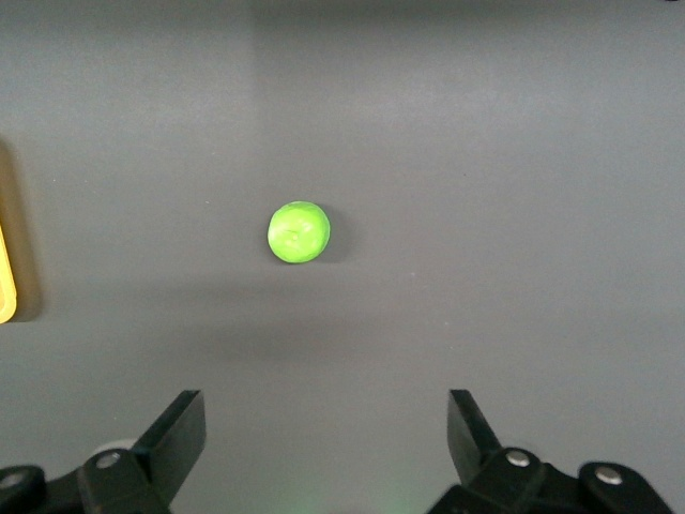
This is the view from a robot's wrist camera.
Q1. How far is pixel (507, 35) from where the picture was taken? Tell me briefly.
A1. About 49.5 centimetres from the camera.

Q2. Depth reading at pixel (178, 222)? Tell me briefly.
A2. Its depth is about 56.0 centimetres.

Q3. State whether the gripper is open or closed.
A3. It is open.

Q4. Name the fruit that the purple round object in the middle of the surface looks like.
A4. The round object is bright green rather than purple, and it looks like an apple.

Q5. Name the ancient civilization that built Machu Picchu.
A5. Machu Picchu was built by the Inca civilization.

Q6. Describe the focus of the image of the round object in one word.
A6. Sharp

